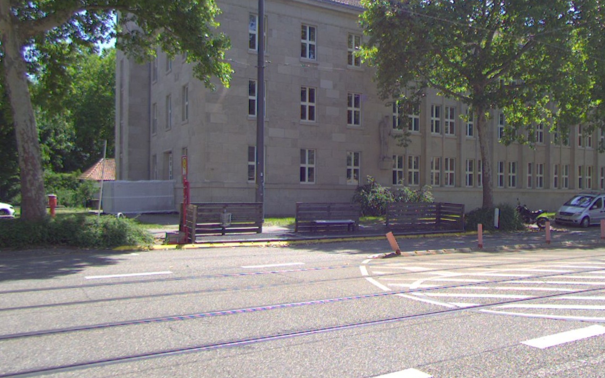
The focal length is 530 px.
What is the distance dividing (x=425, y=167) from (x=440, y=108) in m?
4.29

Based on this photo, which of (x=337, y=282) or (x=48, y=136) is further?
(x=48, y=136)

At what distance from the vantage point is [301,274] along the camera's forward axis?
952 cm

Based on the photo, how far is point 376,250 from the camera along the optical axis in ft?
43.2

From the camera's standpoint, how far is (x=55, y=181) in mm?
56462

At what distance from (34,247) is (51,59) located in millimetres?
8424

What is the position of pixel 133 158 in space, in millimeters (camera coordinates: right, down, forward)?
(-11931, -2109, 38419)

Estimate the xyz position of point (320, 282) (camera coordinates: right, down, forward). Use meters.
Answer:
(0.30, 1.42, 8.47)

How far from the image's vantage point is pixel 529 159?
137 feet

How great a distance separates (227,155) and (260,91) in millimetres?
4048

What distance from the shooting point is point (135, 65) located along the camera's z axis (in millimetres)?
38483

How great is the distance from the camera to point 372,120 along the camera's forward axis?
33618 millimetres

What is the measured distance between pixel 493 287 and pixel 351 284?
2188 mm

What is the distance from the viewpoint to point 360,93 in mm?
33182

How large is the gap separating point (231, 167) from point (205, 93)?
158 inches

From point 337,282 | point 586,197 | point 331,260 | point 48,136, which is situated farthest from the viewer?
point 48,136

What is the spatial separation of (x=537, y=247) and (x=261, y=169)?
18398mm

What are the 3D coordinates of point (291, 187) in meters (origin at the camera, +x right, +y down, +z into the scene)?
(-0.61, -0.08, 30.72)

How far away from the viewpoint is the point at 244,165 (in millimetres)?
29317

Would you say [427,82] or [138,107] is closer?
[427,82]

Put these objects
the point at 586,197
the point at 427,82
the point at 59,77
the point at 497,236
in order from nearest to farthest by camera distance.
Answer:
the point at 497,236
the point at 59,77
the point at 586,197
the point at 427,82

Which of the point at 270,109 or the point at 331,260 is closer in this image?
the point at 331,260

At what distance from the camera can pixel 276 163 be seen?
30.3 m
